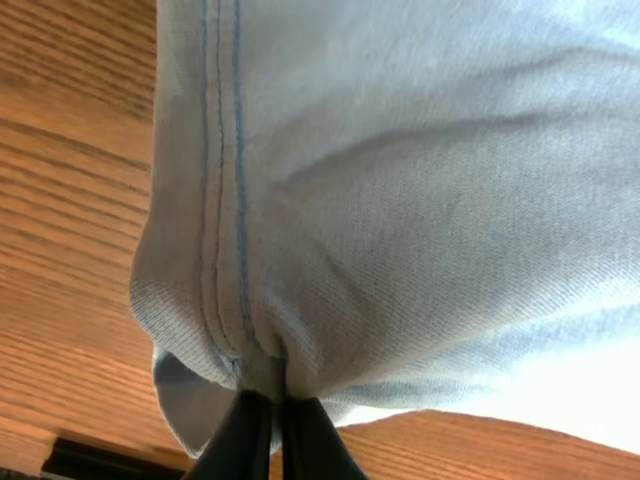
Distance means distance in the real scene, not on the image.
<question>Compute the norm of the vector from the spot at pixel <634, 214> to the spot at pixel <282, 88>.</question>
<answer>Approx. 11.5 cm</answer>
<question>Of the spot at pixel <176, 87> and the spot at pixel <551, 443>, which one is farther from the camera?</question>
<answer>The spot at pixel <551, 443></answer>
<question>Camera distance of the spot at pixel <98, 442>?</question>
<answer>Approx. 23.5 cm</answer>
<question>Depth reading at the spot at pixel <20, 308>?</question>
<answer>Approx. 17.7 cm</answer>
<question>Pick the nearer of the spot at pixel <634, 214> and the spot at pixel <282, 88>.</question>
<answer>The spot at pixel <282, 88></answer>
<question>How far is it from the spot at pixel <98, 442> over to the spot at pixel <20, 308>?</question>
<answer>Approx. 10.4 cm</answer>
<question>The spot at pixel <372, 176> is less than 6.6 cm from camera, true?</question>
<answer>No</answer>
